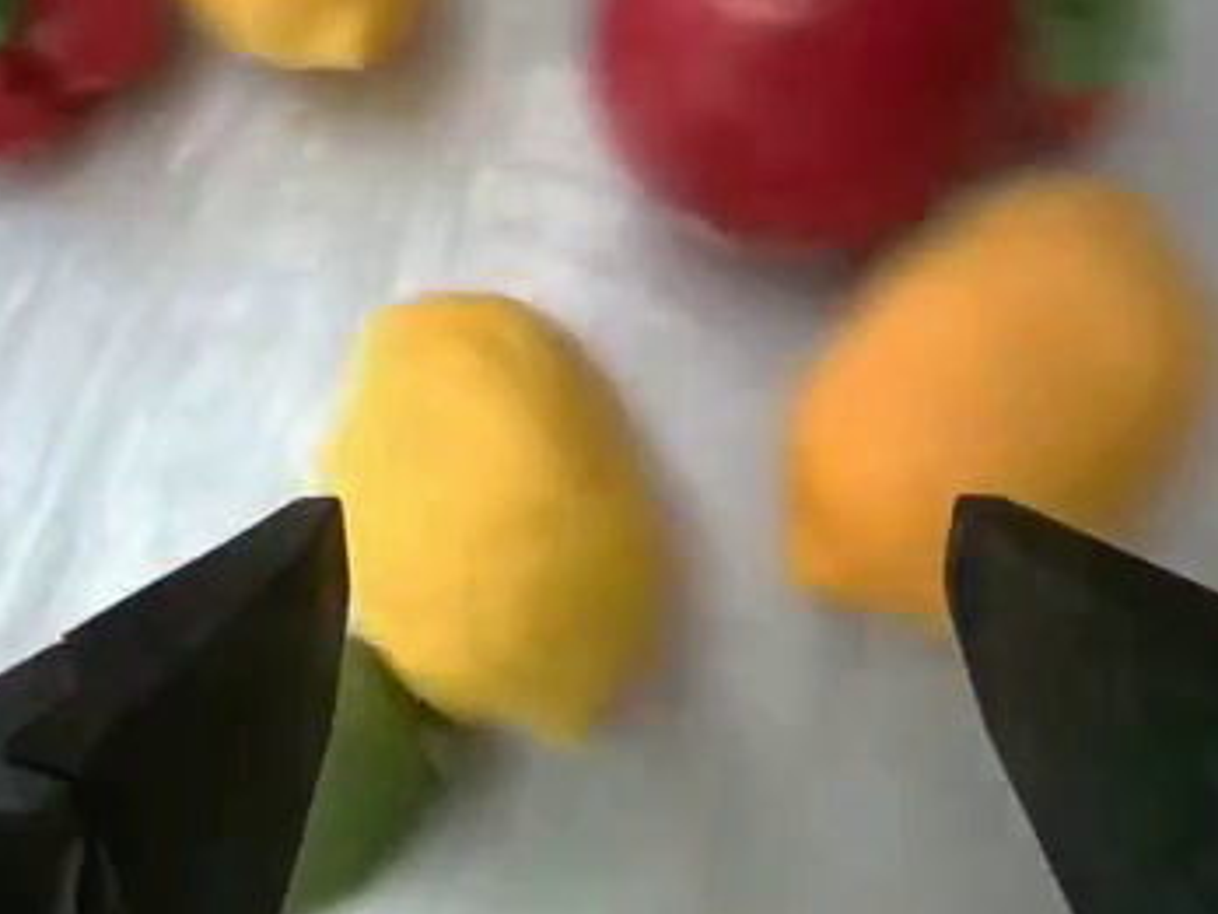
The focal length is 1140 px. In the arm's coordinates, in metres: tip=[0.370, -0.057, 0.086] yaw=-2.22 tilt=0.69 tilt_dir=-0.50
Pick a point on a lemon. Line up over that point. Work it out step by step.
Lemon: pixel (502, 506)
Where the gripper would land: (660, 614)
Error right in the picture ≈ -0.020 m
Error up in the picture ≈ 0.013 m
Picture right, in the arm's axes = (cos(yaw), sin(yaw)) = (cos(-2.22), sin(-2.22)) = (-0.605, -0.797)
Picture up, in the arm's axes = (-sin(yaw), cos(yaw)) = (0.797, -0.605)
Move = error right × picture right + error up × picture up = -0.020 × (-0.605, -0.797) + 0.013 × (0.797, -0.605) = (0.022, 0.008) m
Target = tip + move = (0.370, -0.057) + (0.022, 0.008) = (0.392, -0.049) m
Distance to move = √(0.022² + 0.008²) = 0.023 m
Already lined up (within 0.02 m)? 0.023 ≥ 0.02, so no
